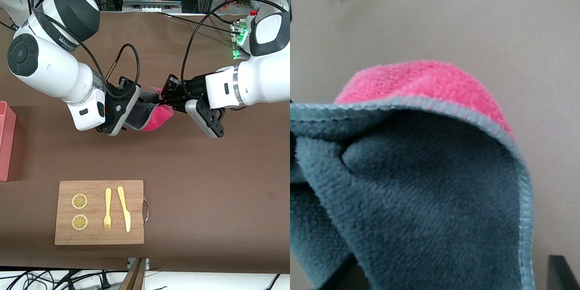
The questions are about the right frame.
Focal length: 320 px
1. Compute the depth of the cloth at pixel x=439, y=193 in camera coordinates. No need to be exact.
5 inches
2. Is the camera more than 70 inches away from the spot at x=309, y=65? (Y/N)
N
3. Check the photo: how much farther is the spot at x=424, y=24 than the spot at x=387, y=146? No need to be exact.
22 inches
4. Depth estimate for the spot at x=564, y=52, please. No need to be exact.
20 inches
